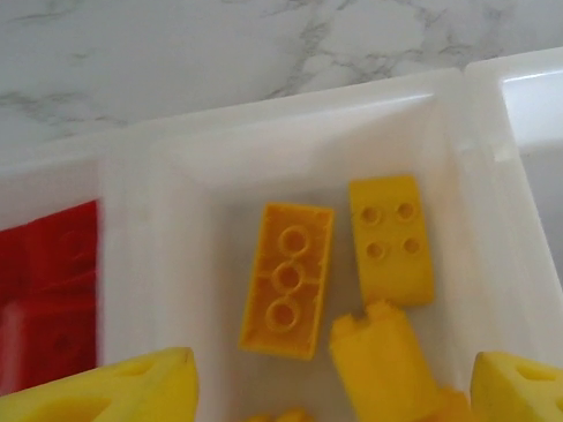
After the wrist spins the camera 180 degrees about its viewing axis, where does the yellow brick near 390,228 appear, right or left?
left
If you cut the photo vertically between the yellow lego near 284,303 and the yellow brick near 390,228, would the yellow brick near 390,228 be on the left-hand piece?
no
Scanning the photo bottom row first and moving up, which gets encountered earlier, the yellow brick near 390,228 or the yellow lego near 284,303?
the yellow lego
Suppose you tipped the photo onto its side so its top edge faced right. Which of the yellow lego near 284,303 or the yellow brick near 390,228 would sit nearer the left edge?
the yellow lego
